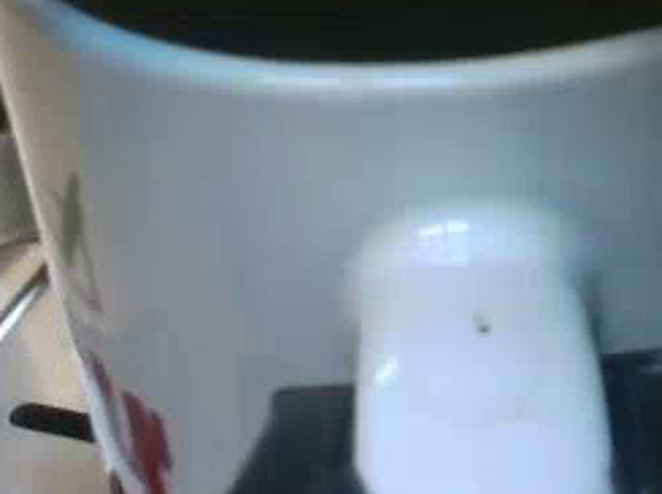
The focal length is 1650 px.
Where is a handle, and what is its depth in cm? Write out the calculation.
Location: (482, 438)
Endpoints: (364, 483), (609, 470)
Span in the image = √((609 − 364)² + (483 − 470)²) = 245 px
True span ≈ 1.5 cm
Depth = focal length × true span ÷ span in the image = 1650 × 1.5 ÷ 245 = 10.1 cm
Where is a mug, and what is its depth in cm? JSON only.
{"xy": [428, 109], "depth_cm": 11.5}
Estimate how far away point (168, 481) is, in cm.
14.5
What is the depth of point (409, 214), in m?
0.12
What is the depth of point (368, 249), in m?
0.12
